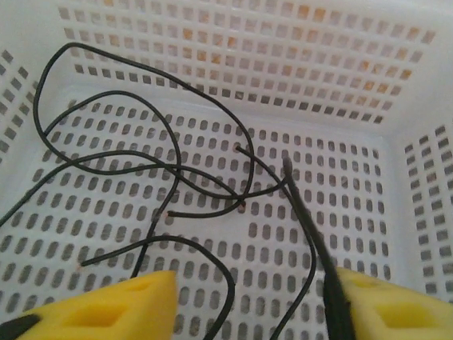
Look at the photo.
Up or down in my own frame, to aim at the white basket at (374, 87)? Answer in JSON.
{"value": "up"}

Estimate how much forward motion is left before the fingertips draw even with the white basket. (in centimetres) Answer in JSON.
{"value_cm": 17.1}

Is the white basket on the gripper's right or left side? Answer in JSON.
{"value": "right"}

